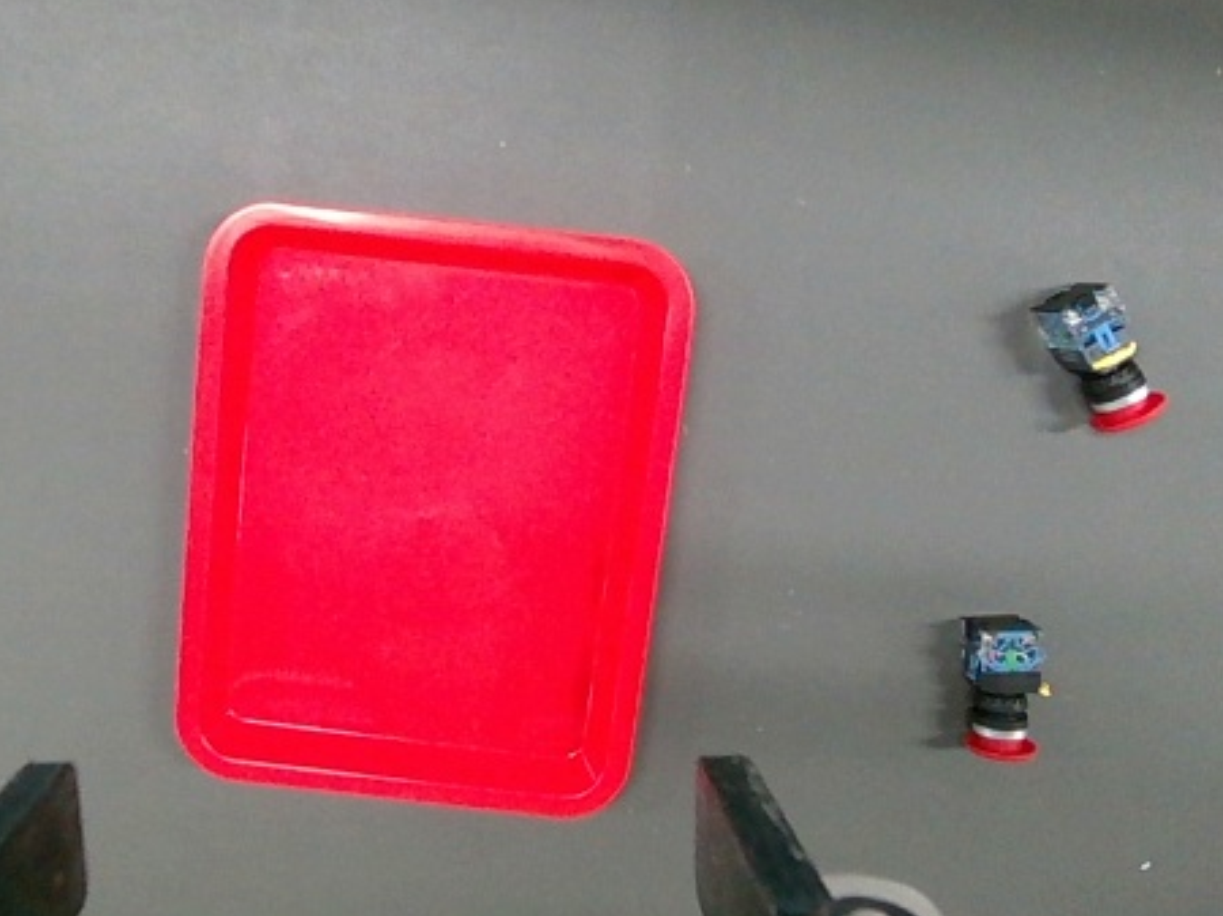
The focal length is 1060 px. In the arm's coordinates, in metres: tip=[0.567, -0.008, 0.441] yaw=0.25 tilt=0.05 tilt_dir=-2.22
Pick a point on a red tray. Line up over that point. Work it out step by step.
Red tray: at (436, 430)
Where the gripper would land: (474, 444)
Offset right in the picture ~ -0.022 m
Offset up in the picture ~ 0.008 m
Picture right, in the arm's axes = (cos(yaw), sin(yaw)) = (cos(0.25), sin(0.25)) = (0.969, 0.247)
Picture up, in the arm's axes = (-sin(yaw), cos(yaw)) = (-0.247, 0.969)
Move = offset right * picture right + offset up * picture up = -0.022 * (0.969, 0.247) + 0.008 * (-0.247, 0.969) = (-0.023, 0.002) m
New position = tip + move = (0.567, -0.008) + (-0.023, 0.002) = (0.544, -0.006) m
Length of the move = sqrt((-0.023)**2 + 0.002**2) = 0.023 m
Lined up to begin with (within 0.02 m)? 0.023 >= 0.02, so no
